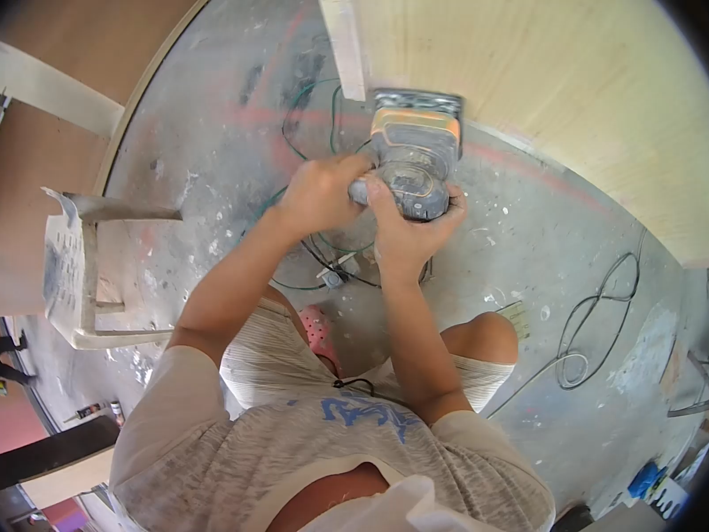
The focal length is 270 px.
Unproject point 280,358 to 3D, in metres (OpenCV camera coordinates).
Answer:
(-0.120, 0.152, 0.418)

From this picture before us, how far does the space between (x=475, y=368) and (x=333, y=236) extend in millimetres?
498

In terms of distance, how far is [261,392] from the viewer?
41.3 cm

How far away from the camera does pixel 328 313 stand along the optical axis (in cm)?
73.0

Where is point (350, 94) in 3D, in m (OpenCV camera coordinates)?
(-0.002, -0.198, 0.270)

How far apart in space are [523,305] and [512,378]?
0.22 meters

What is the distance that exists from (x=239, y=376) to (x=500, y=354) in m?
0.41

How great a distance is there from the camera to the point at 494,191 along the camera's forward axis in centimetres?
69.2

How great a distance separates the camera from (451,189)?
0.27m

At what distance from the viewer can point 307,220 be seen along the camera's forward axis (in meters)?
0.28

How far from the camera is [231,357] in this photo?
0.38m

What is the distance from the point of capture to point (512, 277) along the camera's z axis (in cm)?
67.8

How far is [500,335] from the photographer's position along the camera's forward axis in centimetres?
37.1

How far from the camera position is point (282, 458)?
17.4 cm

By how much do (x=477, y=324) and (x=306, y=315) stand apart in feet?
1.41

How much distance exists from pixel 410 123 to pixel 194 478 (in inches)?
14.62

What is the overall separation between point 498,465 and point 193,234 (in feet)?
3.06

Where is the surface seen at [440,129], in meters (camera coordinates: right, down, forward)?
(0.090, -0.139, 0.244)
